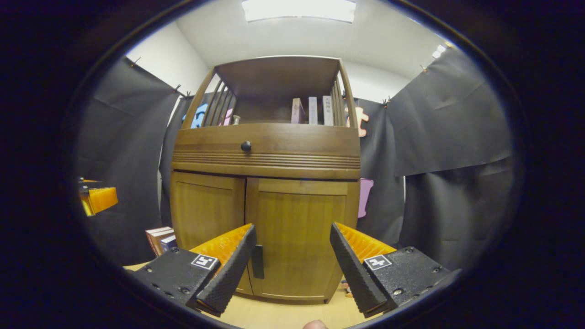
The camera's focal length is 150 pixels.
How much farther away does the surface at (x=189, y=193) sit than the dark handle located at (x=258, y=267)? Use centimetres. Leave out the unit. Answer: 5.0
depth of the surface at (x=376, y=189)
Use centimetres. Leave out the unit. Answer: 92.1
Guess how far the shoe cabinet located at (x=264, y=183) is from the lens. Use centimetres. Leave out the unit. Answer: 33.6
I want the depth gap: how far behind the surface at (x=356, y=151) is the surface at (x=363, y=88)? Use centimetres. Leave out the unit. Answer: 96.4
Find the distance between the surface at (x=339, y=108) and the camera. Use centimetres. Leave out the unit. Answer: 54.2
What is the direct line distance between the dark handle located at (x=258, y=267) and the surface at (x=363, y=88)? Use centimetres. Leave out the unit. Answer: 188.4
From this vantage point, how far off is the surface at (x=252, y=193)? Use centimetres. Leave out the unit. Answer: 33.5
What's the camera's distance to the surface at (x=300, y=240)? Use centimetres. Leave out the unit. Answer: 31.7
